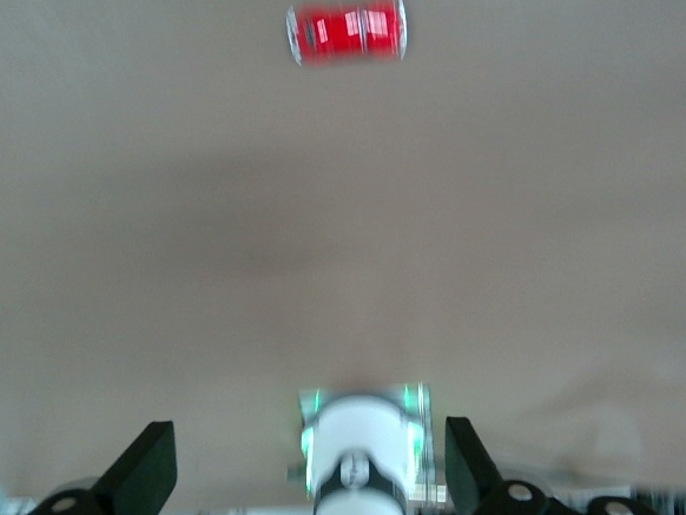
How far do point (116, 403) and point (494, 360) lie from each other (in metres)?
0.582

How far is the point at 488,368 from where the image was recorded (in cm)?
64.6

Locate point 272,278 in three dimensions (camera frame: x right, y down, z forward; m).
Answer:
(-0.091, 0.028, 0.597)

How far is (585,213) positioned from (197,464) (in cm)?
70.9

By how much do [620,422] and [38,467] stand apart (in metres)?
0.967

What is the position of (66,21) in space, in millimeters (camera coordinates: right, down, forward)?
(-288, -245, 469)

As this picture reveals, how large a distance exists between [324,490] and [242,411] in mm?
195

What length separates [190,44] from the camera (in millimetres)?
473

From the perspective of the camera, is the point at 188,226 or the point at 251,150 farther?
the point at 188,226

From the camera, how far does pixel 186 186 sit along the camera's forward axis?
545mm

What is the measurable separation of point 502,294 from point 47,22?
0.603 meters

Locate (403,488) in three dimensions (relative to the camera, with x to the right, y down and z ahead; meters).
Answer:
(0.081, 0.309, 0.610)

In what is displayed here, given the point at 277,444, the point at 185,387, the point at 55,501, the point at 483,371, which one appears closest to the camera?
the point at 55,501

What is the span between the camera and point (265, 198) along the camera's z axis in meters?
0.546

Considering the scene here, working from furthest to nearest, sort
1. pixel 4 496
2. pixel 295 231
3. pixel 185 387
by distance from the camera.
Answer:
pixel 4 496
pixel 185 387
pixel 295 231

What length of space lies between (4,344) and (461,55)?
73.9 centimetres

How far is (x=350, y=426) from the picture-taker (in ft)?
2.124

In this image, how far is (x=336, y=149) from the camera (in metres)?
0.515

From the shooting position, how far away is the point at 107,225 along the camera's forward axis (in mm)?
574

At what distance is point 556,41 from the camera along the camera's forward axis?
454mm

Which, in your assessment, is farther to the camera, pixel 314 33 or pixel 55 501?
pixel 314 33

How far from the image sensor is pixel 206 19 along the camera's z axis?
0.461 m

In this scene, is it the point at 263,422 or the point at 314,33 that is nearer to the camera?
the point at 314,33
